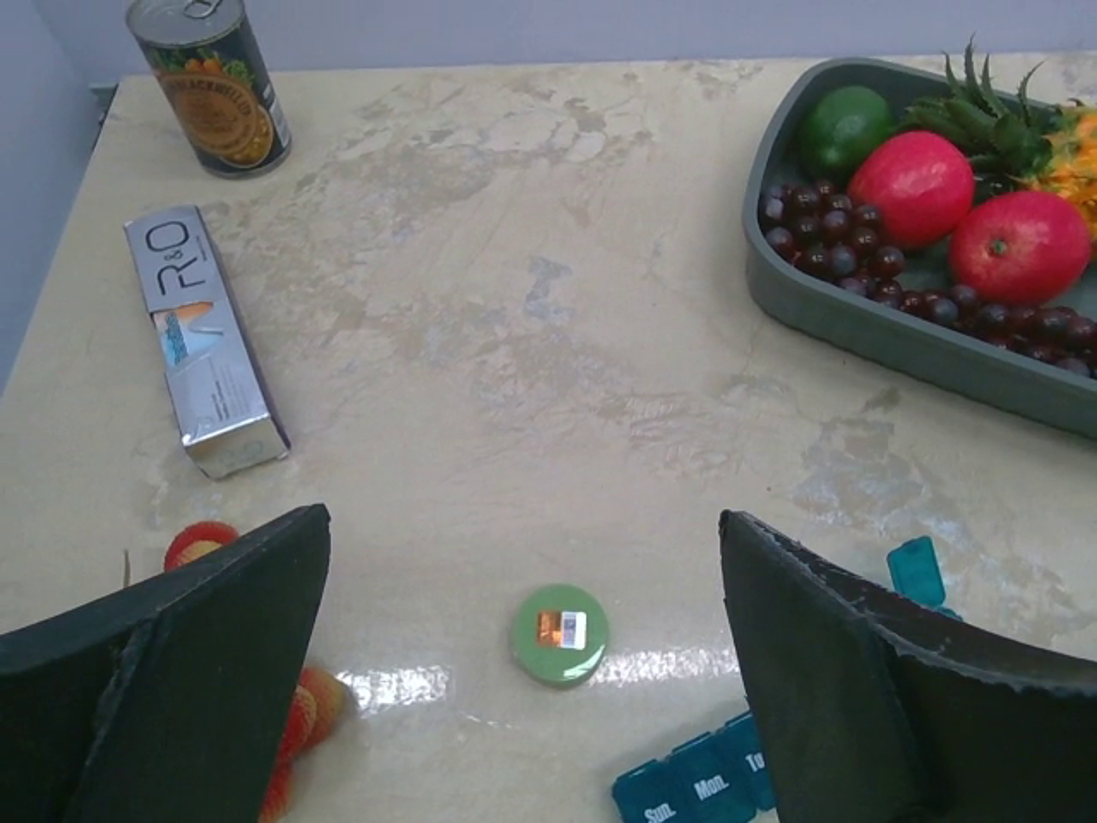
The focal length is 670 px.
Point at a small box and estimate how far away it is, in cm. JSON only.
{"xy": [227, 415], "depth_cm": 36.5}
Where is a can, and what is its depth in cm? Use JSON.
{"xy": [199, 47], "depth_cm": 42.9}
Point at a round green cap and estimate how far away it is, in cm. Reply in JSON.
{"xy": [561, 626], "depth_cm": 33.8}
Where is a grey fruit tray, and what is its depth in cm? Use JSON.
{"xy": [947, 359], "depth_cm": 40.2}
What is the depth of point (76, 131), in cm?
55.0
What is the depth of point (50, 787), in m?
0.066
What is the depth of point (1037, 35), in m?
0.624
